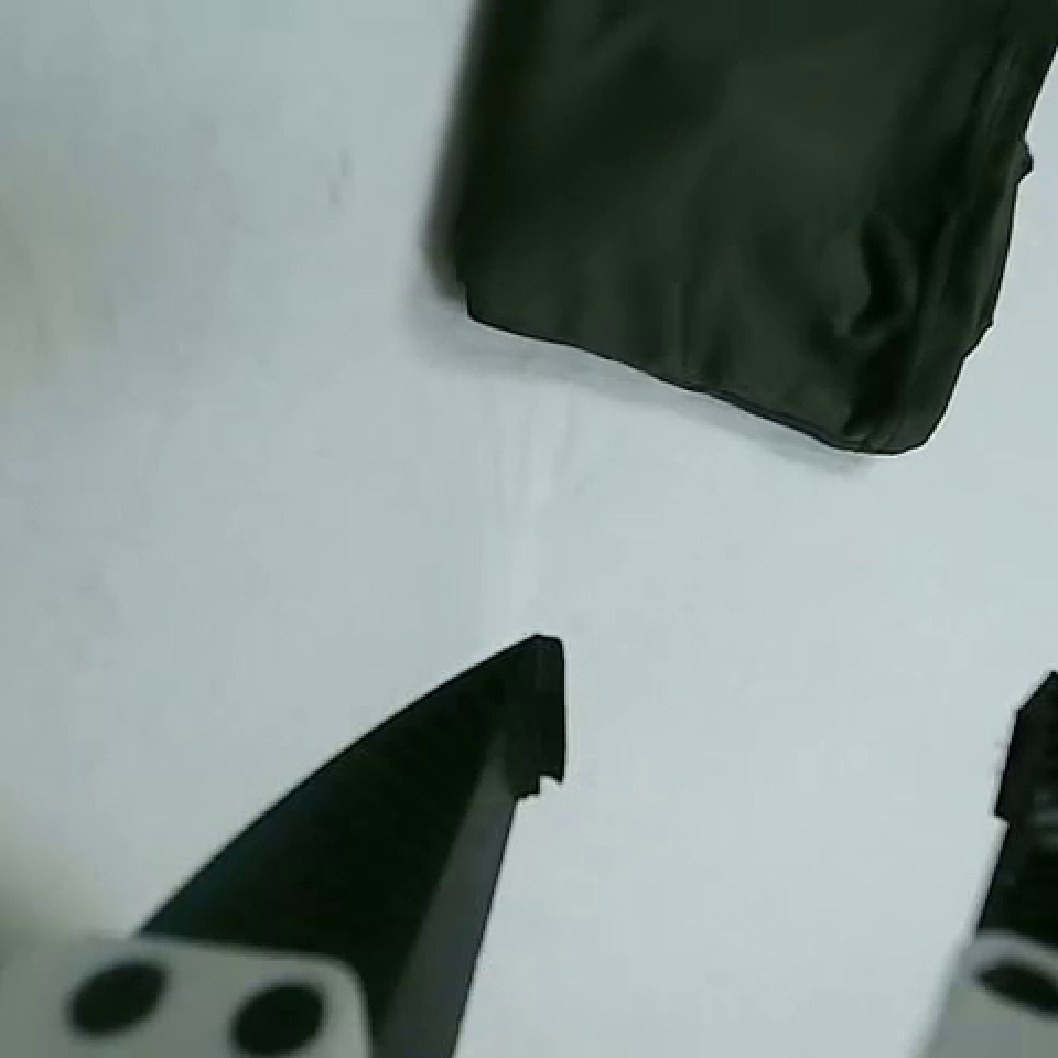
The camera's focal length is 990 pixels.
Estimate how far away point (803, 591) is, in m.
0.321
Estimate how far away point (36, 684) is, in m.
0.265
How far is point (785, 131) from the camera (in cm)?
29.1
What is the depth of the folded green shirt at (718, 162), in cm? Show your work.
Actual span ≈ 17.0 cm
Opposite edges: (460, 96), (1011, 239)
Apparent span = √((1011 - 460)² + (239 - 96)²) = 569 px
Distance from the camera = focal length × actual span / apparent span = 990 × 17.0 / 569 = 29.6 cm
